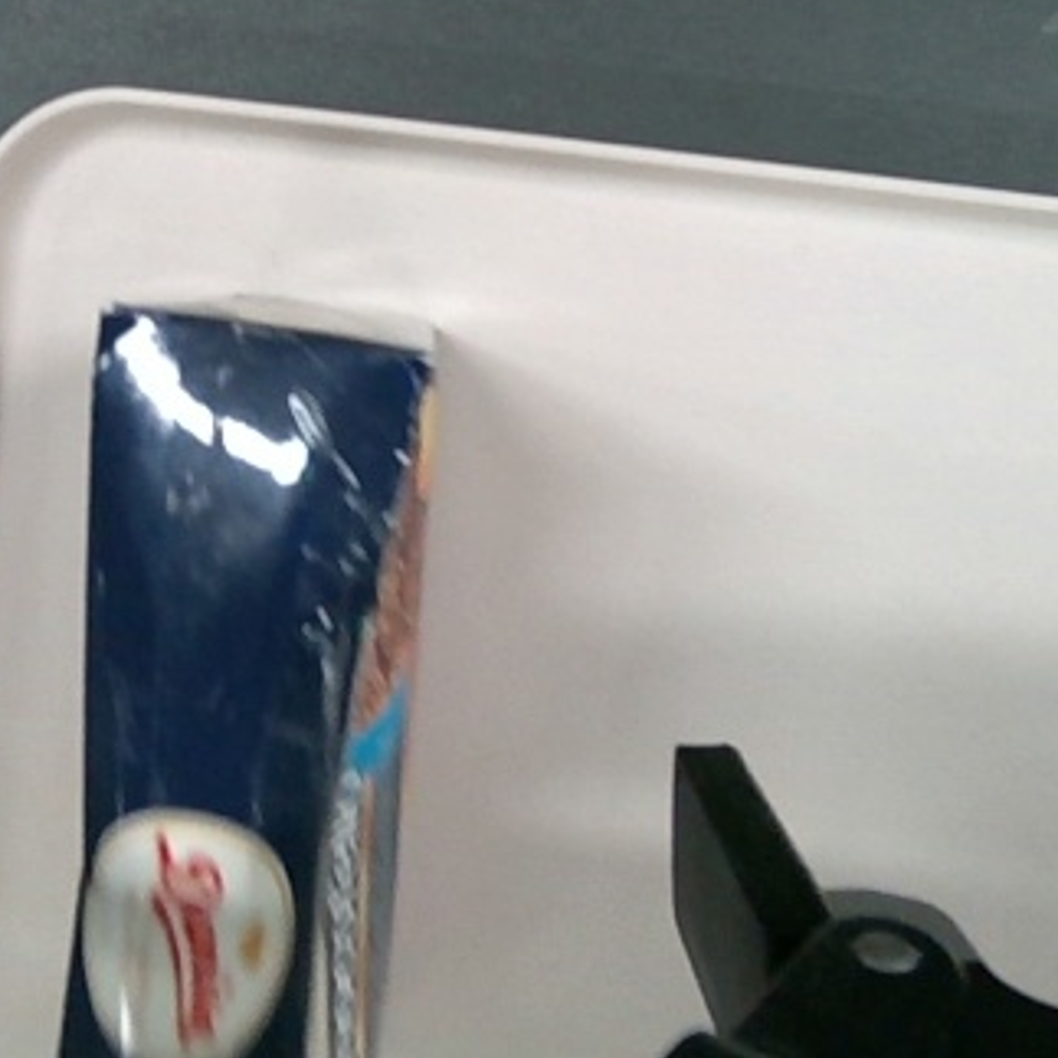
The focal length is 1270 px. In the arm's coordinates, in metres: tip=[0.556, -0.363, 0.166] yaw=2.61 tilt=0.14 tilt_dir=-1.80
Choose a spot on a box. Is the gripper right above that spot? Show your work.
Box: pixel (253, 722)
Going straight down, the gripper lands at: (314, 679)
Error right in the image ≈ -0.010 m
Error up in the image ≈ -0.006 m
Image right, in the arm's axes = (cos(yaw), sin(yaw)) = (cos(2.61), sin(2.61)) = (-0.862, 0.507)
Image up, in the arm's axes = (-sin(yaw), cos(yaw)) = (-0.507, -0.862)
Move = error right * image right + error up * image up = -0.010 * (-0.862, 0.507) + (-0.006) * (-0.507, -0.862) = (0.012, 0.000) m
Goal = tip + move = (0.556, -0.363) + (0.012, 0.000) = (0.568, -0.363) m
Length of the move = sqrt(0.012^2 + 0.000^2) = 0.012 m
Lined up (within 0.02 m)? 0.012 < 0.02, so yes
